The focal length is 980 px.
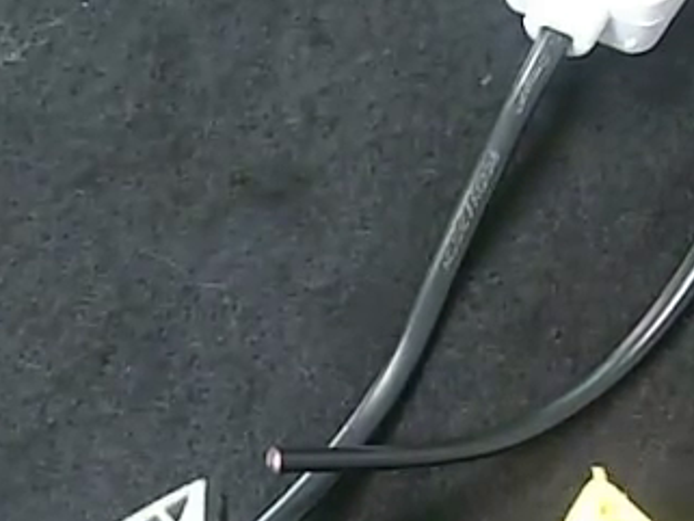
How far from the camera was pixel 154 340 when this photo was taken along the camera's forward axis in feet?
0.541

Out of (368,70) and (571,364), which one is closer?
(571,364)

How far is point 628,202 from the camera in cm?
16.6

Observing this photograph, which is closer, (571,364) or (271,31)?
(571,364)

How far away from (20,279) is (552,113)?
3.79 inches

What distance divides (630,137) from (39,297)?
0.340 ft

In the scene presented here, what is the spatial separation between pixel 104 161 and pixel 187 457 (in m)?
0.057

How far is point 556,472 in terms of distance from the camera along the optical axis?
0.152 meters

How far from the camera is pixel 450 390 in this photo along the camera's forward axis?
158mm

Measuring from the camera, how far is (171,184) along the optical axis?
0.174 meters

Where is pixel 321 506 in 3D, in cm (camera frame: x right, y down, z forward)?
(-0.4, 3.9, 15.4)

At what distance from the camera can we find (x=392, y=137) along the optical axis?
174 millimetres

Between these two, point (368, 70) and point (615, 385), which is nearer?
point (615, 385)

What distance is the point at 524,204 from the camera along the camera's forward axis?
0.167 meters

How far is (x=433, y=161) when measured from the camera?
0.562ft

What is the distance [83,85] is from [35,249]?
3.3cm

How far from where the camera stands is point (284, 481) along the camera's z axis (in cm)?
15.5

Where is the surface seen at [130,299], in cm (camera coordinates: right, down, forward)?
(-3.7, 0.7, 16.8)

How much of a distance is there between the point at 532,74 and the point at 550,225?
25mm

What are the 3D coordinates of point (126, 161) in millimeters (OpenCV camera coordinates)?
(-40, -18, 177)

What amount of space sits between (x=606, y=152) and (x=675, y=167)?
1.1 centimetres
